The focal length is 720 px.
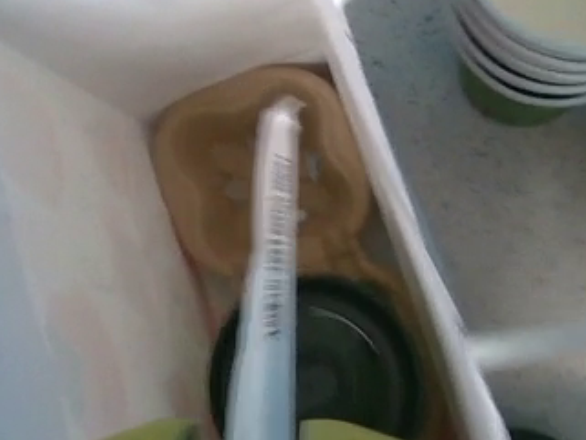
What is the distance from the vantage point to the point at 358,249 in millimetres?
372

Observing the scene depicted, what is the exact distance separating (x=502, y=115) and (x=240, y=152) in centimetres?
14.2

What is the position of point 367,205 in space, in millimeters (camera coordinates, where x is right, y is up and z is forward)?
(38, 8, 374)

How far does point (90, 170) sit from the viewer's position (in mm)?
293

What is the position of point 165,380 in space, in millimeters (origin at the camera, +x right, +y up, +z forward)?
(-54, -68, 301)

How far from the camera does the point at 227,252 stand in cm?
38.3

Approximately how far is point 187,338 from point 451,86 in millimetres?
206

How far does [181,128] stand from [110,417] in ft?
0.587

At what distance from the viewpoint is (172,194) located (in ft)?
1.247

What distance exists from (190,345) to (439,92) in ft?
0.659

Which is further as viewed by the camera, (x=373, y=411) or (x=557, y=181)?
(x=557, y=181)

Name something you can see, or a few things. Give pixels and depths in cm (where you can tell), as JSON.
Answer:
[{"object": "bag", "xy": [15, 108], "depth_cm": 23.9}, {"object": "white stick", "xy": [271, 254]}, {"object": "brown carrier", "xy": [198, 163], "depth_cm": 38.8}]

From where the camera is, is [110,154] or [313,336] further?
[110,154]

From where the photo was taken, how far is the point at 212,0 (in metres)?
0.262

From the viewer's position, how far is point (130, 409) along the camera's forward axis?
0.260 m

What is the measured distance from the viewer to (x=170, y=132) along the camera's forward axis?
37.8cm

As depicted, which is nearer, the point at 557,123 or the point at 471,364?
the point at 471,364

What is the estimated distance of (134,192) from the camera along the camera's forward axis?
0.338 m
